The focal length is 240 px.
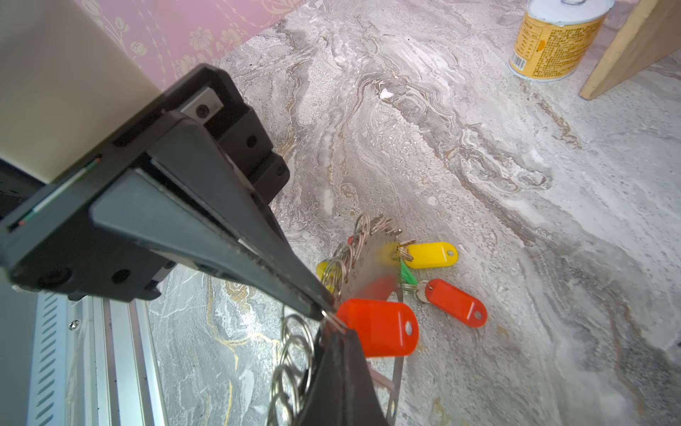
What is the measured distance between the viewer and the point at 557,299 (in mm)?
187

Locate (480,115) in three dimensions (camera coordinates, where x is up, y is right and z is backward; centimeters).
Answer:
(10.3, 16.6, -28.9)

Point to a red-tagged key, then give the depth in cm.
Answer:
(376,327), 10.2 cm

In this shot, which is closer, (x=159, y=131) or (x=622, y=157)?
(x=159, y=131)

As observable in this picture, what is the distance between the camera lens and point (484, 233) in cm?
22.4

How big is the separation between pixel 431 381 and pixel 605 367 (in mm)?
115

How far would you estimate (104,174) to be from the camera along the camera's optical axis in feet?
0.266

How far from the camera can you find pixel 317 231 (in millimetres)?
264

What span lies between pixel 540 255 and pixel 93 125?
0.958 ft

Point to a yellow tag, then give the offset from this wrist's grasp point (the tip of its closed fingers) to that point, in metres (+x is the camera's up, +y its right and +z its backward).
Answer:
[429,254], offset (0.012, 0.077, -0.115)

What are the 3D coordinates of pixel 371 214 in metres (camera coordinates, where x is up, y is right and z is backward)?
(-0.007, 0.032, -0.259)

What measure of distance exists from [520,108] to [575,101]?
5.5 cm

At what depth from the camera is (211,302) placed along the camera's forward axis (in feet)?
0.826

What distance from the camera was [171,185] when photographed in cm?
8.4

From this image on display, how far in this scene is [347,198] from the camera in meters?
0.275

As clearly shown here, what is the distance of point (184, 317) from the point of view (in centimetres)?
25.0

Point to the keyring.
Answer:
(291, 365)

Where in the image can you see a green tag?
(407, 274)

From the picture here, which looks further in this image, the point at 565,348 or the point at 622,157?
the point at 622,157

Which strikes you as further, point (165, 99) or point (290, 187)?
point (290, 187)

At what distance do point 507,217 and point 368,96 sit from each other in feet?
0.775
